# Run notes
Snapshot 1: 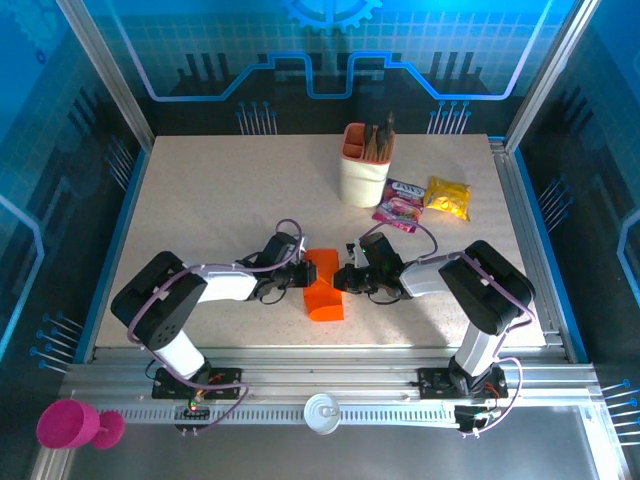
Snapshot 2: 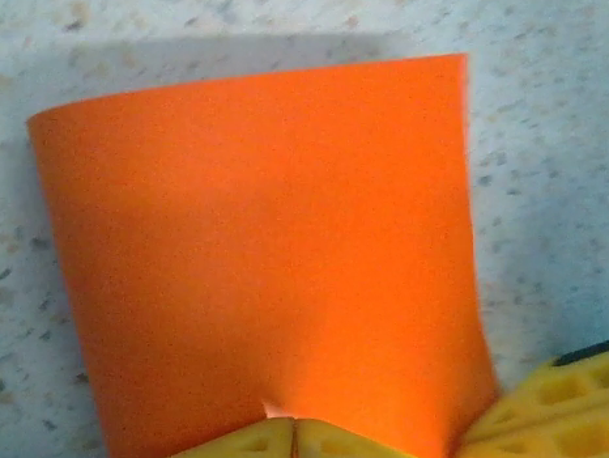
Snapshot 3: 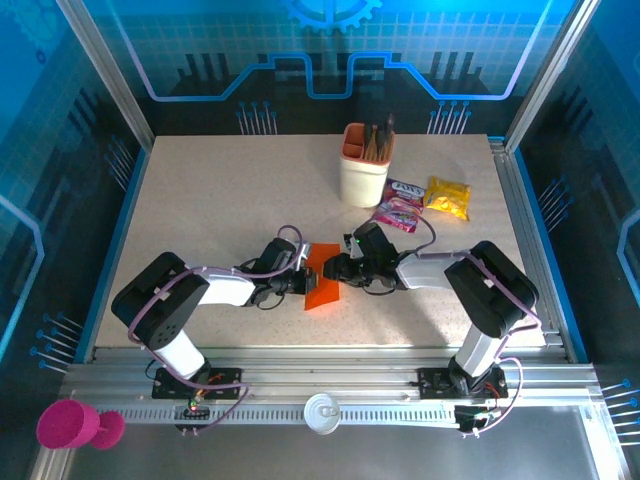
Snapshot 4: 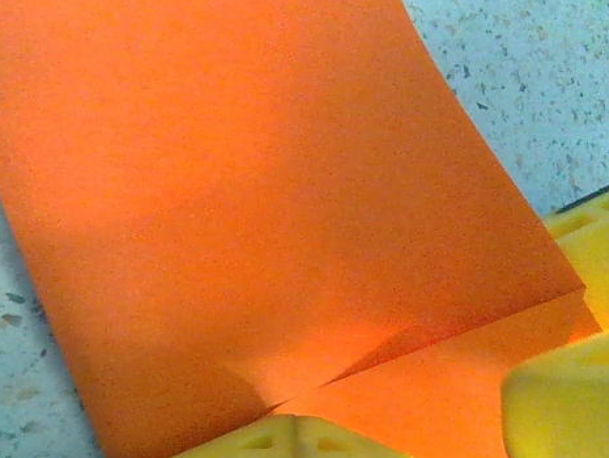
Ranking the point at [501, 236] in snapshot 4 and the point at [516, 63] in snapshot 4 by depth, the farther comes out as the point at [516, 63] in snapshot 4.
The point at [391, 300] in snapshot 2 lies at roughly 113 mm from the camera.
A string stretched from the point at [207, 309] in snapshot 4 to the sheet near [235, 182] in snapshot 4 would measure 24 mm.
